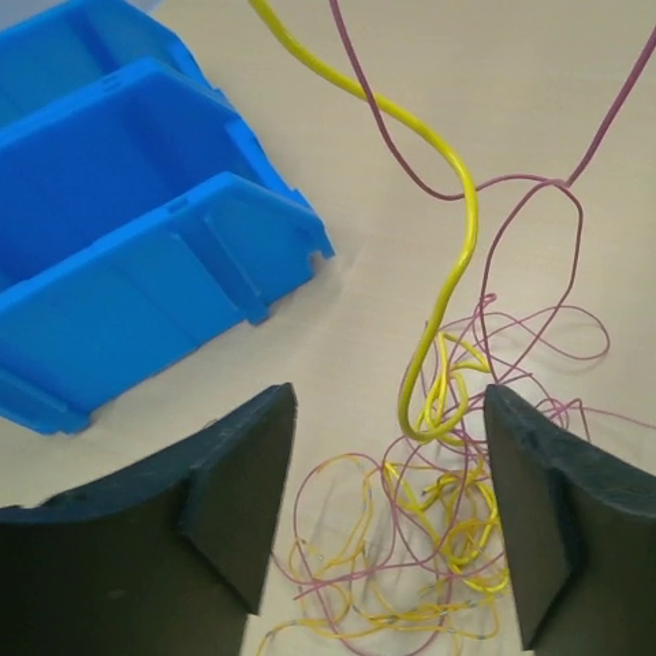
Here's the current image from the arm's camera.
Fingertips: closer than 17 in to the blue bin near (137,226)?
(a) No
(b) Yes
(b) Yes
